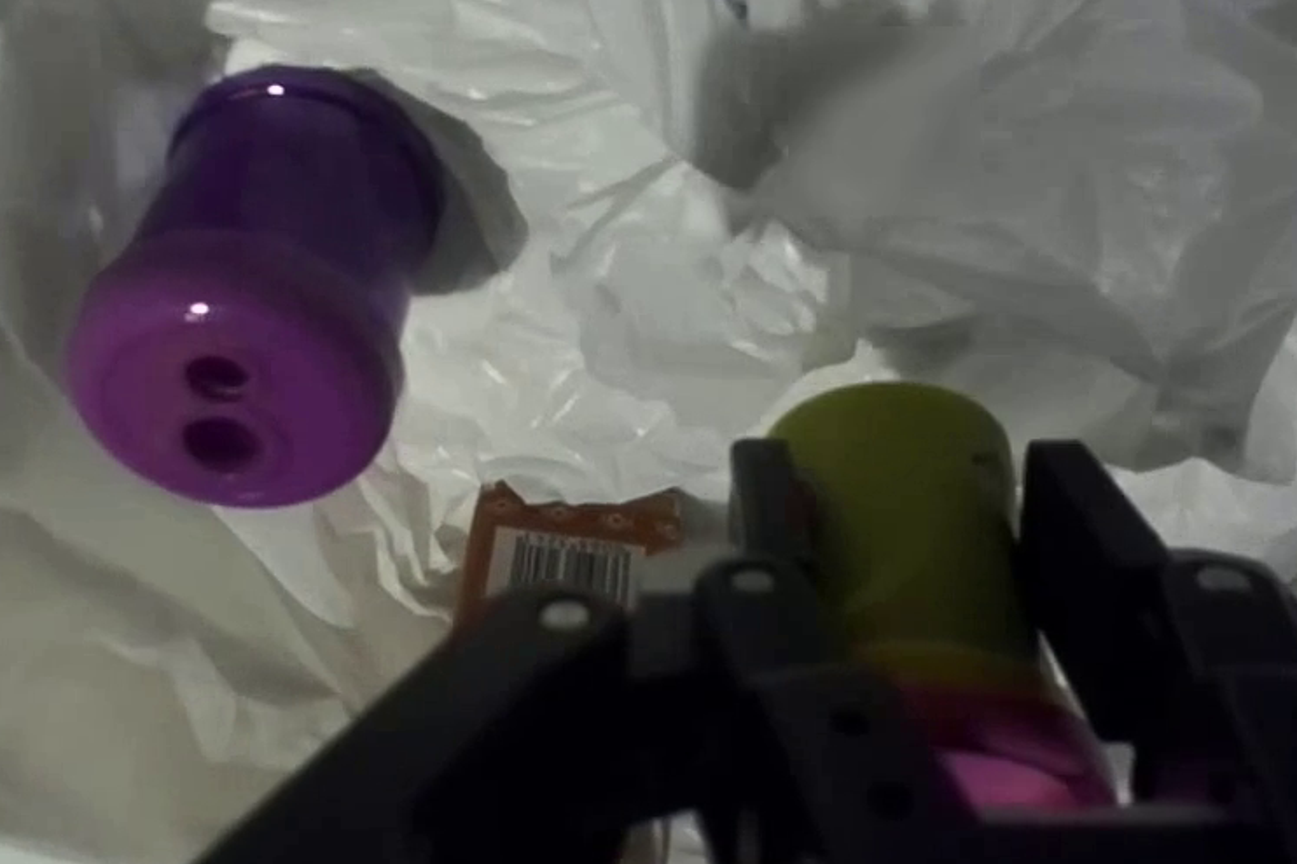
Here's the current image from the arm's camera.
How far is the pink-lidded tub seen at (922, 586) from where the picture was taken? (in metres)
0.150 m or so.
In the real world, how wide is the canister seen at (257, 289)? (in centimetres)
Just about 3.8 cm.
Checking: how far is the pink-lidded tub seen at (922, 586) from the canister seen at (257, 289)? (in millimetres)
Estimated: 95 mm.
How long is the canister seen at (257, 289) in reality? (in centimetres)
Maybe 6.8 cm.
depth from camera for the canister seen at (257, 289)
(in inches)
Maybe 6.8 in.
